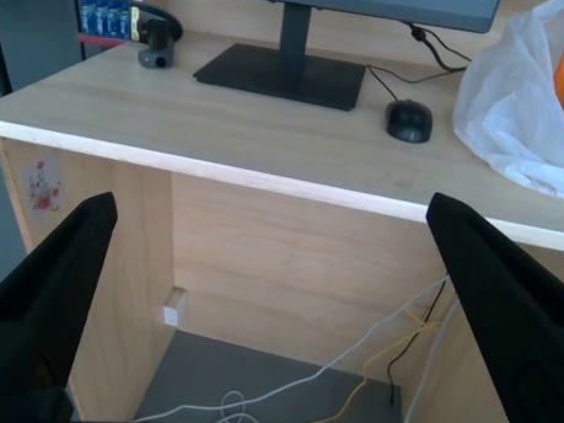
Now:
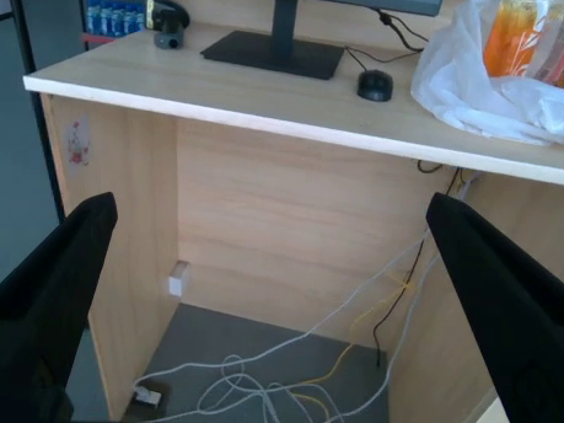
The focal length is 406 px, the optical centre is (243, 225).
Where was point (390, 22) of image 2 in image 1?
[423, 38]
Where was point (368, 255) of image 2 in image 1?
[384, 288]
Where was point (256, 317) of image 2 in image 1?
[259, 347]
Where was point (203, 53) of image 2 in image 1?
[196, 75]
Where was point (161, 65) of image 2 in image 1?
[145, 92]
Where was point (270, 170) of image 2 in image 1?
[277, 196]
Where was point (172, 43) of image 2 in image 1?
[159, 62]
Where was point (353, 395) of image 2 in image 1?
out of view
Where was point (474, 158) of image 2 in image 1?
[554, 236]
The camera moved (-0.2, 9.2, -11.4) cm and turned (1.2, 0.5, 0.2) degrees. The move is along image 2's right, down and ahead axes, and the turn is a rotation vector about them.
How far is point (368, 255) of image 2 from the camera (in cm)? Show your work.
Match in image 1: (384, 288)
Lens distortion: small
With the camera's turn undone = (384, 288) rotated by (-1.2, -0.5, -0.2) degrees = (381, 296)
Parallax in y = 296 - 255 = 41 px
Pixels from centre = 296 - 225 = 71 px
Depth = (focal length × move down - pixels from centre × move ahead) / parallax = (406 × 9.2 - 71 × (-11.4)) / 41 = (3735.2 - (-809.4)) / 41 = 4544.6 / 41 = 110.8 cm
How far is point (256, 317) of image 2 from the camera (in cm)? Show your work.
Match in image 1: (259, 347)
Lens distortion: small
With the camera's turn undone = (259, 347) rotated by (-1.2, -0.5, -0.2) degrees = (256, 356)
Parallax in y = 356 - 317 = 39 px
Pixels from centre = 356 - 225 = 131 px
Depth = (focal length × move down - pixels from centre × move ahead) / parallax = (406 × 9.2 - 131 × (-11.4)) / 39 = (3735.2 - (-1493.4)) / 39 = 5228.6 / 39 = 134.1 cm
